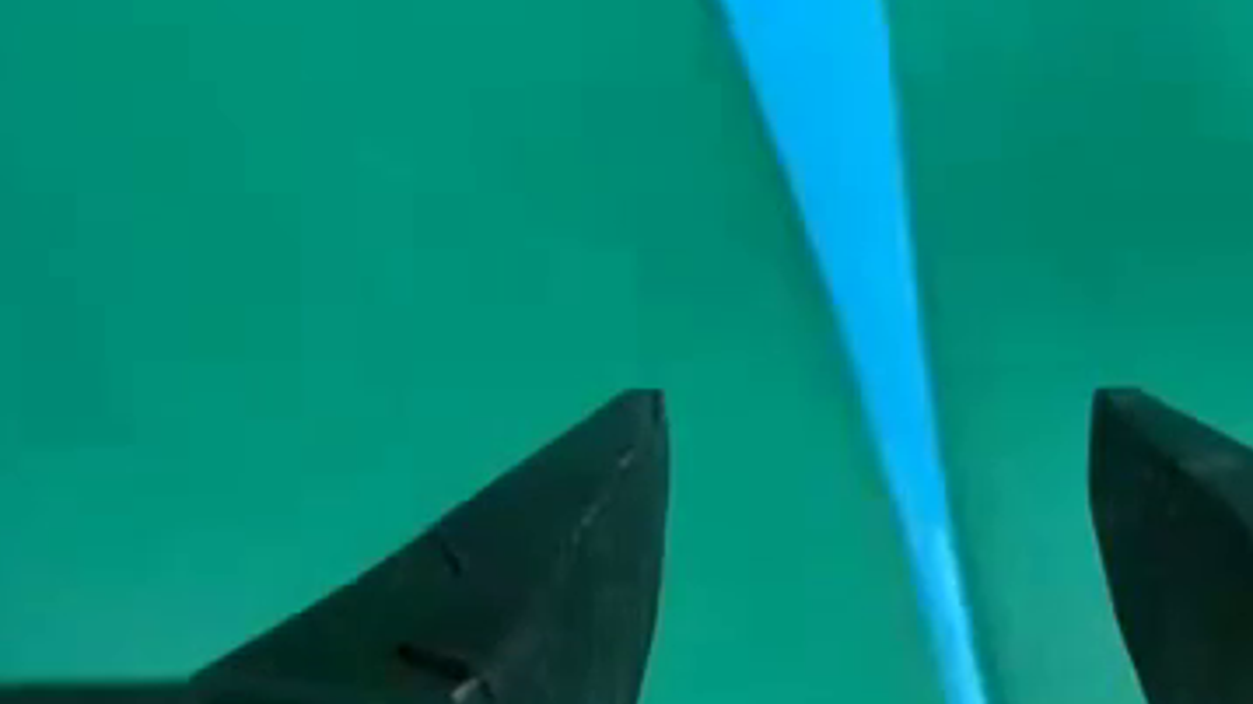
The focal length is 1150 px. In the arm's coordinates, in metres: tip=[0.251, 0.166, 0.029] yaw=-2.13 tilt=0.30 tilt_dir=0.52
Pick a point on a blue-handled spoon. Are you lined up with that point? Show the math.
Blue-handled spoon: at (841, 229)
Spot straight below the gripper: (955, 343)
Error right in the image: about -0.014 m
Error up in the image: about 0.015 m
Image right, in the arm's axes = (cos(yaw), sin(yaw)) = (cos(-2.13), sin(-2.13)) = (-0.531, -0.848)
Image up, in the arm's axes = (-sin(yaw), cos(yaw)) = (0.848, -0.531)
Move = error right * image right + error up * image up = -0.014 * (-0.531, -0.848) + 0.015 * (0.848, -0.531) = (0.020, 0.004) m
New position = tip + move = (0.251, 0.166) + (0.020, 0.004) = (0.271, 0.170) m
Distance to move = sqrt(0.020^2 + 0.004^2) = 0.02040 m
Lined up (within 0.02 m)? 0.02040 >= 0.02, so no
